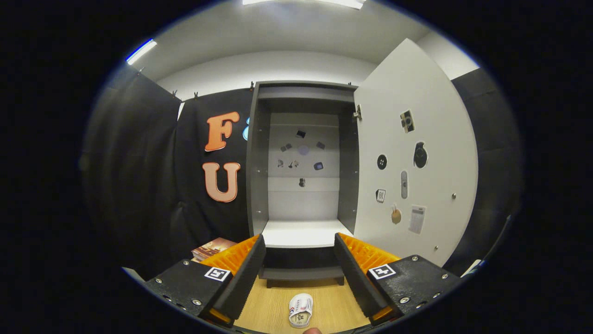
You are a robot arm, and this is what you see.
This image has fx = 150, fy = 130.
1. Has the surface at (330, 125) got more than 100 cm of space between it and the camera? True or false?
false
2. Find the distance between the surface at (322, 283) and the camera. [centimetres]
approximately 50.6 cm
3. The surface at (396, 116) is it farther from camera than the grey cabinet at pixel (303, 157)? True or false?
false
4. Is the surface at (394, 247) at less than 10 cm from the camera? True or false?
false
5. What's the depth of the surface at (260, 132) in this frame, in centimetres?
approximately 51.7 cm
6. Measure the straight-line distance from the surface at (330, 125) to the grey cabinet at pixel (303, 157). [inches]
approximately 9.7 in
